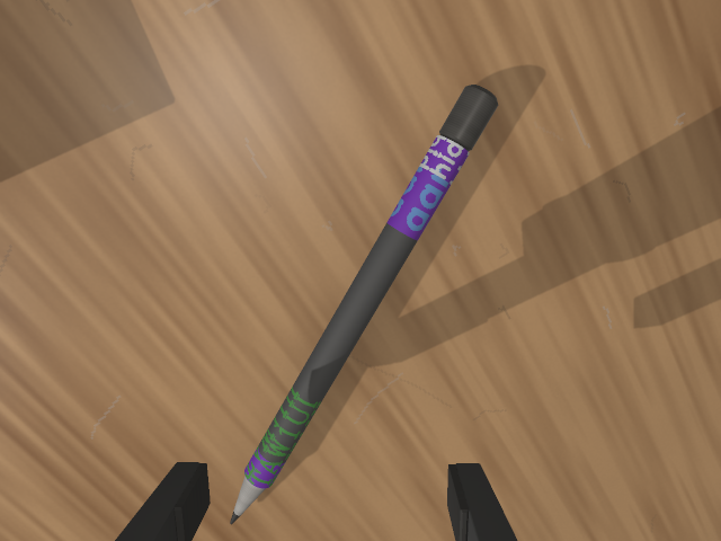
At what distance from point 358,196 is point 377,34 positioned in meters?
0.037

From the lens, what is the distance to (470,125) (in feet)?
0.337

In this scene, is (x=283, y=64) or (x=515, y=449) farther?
(x=515, y=449)

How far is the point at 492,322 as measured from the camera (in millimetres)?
128

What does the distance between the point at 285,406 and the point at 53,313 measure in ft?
0.202

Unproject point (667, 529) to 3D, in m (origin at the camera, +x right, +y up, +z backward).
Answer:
(0.108, -0.091, -0.160)

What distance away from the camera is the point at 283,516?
5.42 inches

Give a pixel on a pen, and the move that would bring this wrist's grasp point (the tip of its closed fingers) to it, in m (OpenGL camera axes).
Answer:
(368, 289), offset (0.009, 0.042, -0.011)

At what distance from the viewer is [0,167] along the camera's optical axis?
10.1 centimetres

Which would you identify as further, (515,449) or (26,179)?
(515,449)

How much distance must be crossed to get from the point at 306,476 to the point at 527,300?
0.082 m

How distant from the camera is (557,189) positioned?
11.9 cm

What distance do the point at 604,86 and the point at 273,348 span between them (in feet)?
0.353

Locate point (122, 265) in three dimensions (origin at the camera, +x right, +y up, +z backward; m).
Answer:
(-0.058, 0.001, -0.110)

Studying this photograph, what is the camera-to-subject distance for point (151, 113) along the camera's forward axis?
10.2 centimetres

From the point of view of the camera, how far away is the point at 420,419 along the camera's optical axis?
0.440 ft

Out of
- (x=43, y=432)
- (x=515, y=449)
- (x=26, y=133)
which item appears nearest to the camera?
(x=26, y=133)

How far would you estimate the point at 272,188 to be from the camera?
0.110 m
